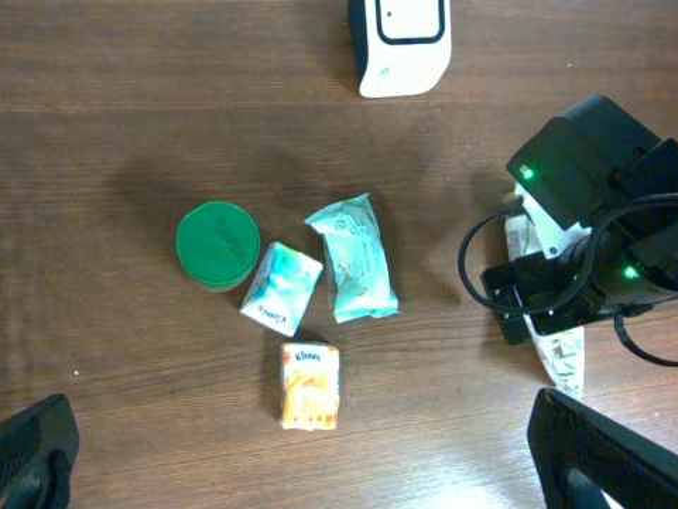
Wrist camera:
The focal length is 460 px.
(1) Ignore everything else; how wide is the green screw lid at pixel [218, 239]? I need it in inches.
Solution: 2.6 in
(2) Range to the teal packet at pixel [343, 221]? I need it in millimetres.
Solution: 425 mm
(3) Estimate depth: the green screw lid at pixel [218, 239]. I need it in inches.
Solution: 14.2 in
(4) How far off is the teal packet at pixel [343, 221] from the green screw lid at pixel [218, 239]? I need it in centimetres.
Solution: 12.4 cm
